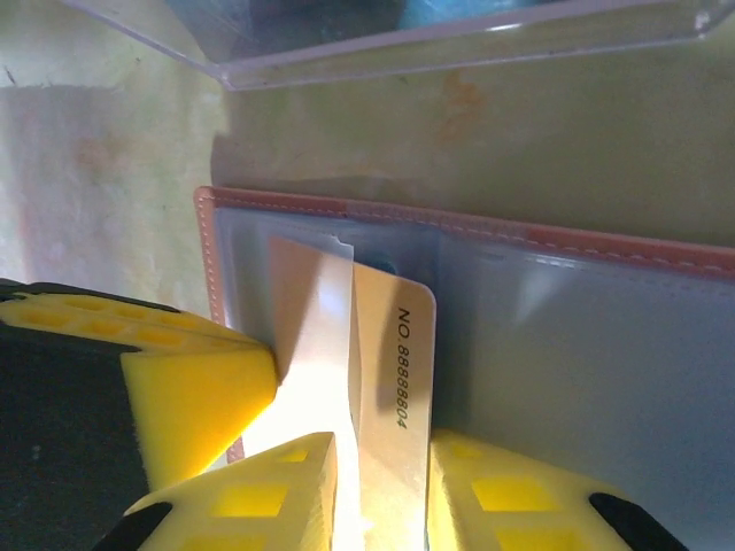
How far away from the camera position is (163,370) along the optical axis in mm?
93

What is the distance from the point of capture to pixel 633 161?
67mm

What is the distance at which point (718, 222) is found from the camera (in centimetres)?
6.3

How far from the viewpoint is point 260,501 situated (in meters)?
0.07

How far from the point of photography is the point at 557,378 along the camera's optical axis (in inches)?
3.27

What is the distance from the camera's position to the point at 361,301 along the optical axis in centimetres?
9.2

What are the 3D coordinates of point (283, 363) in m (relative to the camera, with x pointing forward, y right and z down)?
(0.123, -0.024, 0.024)

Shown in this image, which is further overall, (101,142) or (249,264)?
(101,142)

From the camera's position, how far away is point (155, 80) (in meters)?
0.14

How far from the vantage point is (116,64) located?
0.498ft

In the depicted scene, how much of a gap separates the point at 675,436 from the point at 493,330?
0.112 ft

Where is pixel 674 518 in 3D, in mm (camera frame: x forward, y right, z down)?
(75, 51, 41)

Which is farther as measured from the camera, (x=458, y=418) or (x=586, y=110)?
(x=458, y=418)

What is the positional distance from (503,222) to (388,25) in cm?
4.1

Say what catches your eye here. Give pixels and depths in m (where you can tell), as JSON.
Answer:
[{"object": "tan card", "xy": [396, 367], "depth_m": 0.089}, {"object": "clear box", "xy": [379, 52]}]

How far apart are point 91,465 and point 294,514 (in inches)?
2.16

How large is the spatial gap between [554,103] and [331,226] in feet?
0.18

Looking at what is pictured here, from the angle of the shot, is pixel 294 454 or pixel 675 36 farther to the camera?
pixel 294 454
